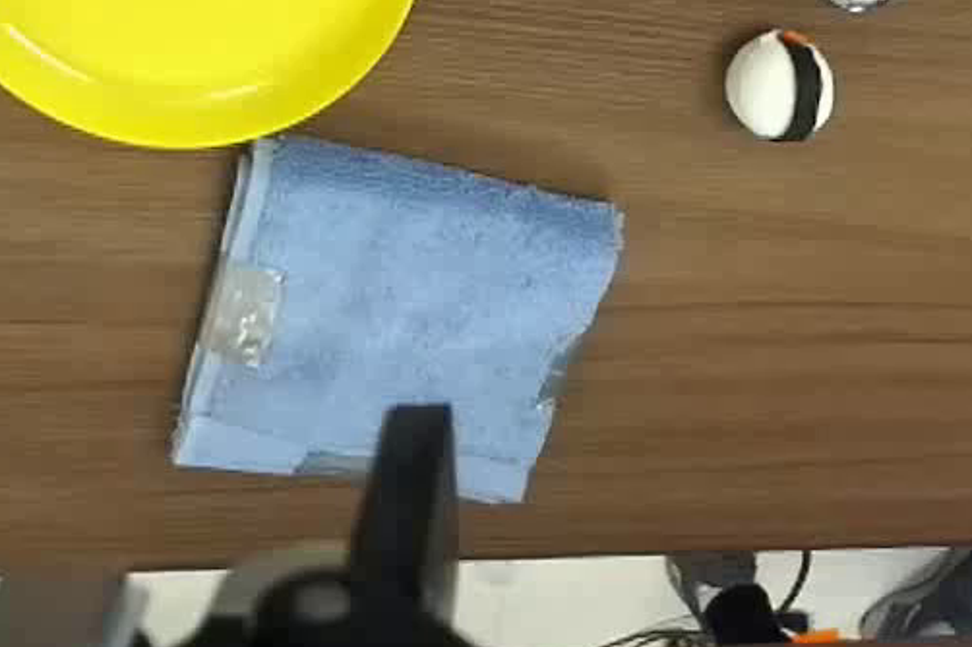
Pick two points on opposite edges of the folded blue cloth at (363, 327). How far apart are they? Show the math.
Real size ≈ 15.9 cm
Edges: (210, 292), (563, 373)
Size in pixels = √((563 − 210)² + (373 − 292)²) = 362 px
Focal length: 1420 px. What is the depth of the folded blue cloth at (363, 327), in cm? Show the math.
Distance = focal length × real size / size in pixels = 1420 × 15.9 / 362 = 62.4 cm
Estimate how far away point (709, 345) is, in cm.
68.6
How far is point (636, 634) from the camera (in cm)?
172.6
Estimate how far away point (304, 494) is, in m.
0.676
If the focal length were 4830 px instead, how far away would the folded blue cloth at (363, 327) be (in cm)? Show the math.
Distance = focal length × real size / size in pixels = 4830 × 15.9 / 362 = 212.1 cm
